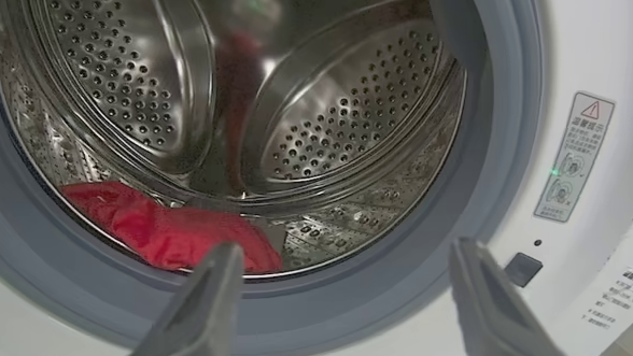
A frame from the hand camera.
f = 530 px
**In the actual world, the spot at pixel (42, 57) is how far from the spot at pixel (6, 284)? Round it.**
Estimated: 0.40 metres.

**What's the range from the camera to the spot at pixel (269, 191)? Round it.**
That's 0.76 metres.

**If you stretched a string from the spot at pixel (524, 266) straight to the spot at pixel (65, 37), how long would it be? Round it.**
The distance is about 0.58 metres.

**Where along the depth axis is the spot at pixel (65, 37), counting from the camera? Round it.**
Close to 0.66 metres.

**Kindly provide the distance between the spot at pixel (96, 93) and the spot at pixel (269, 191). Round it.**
About 0.25 metres, straight-line.

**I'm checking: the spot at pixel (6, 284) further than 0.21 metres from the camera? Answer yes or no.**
Yes.

